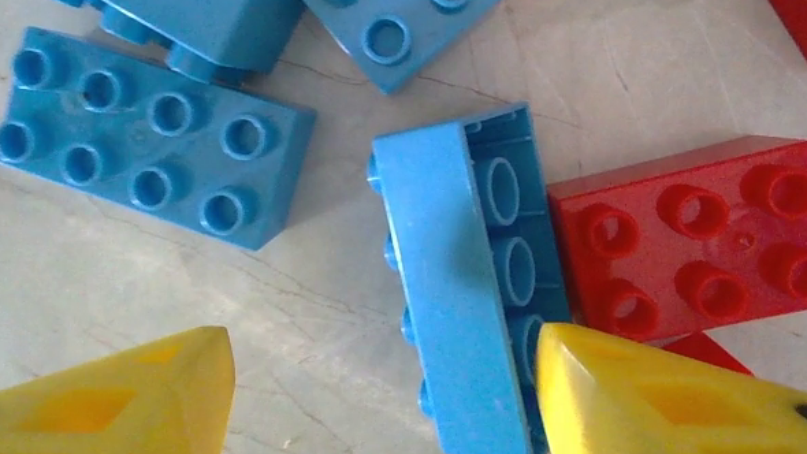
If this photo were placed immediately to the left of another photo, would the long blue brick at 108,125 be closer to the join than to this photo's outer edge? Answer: no
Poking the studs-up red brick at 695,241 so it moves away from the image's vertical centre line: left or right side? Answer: left
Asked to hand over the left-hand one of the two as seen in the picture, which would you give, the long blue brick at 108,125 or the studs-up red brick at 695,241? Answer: the long blue brick
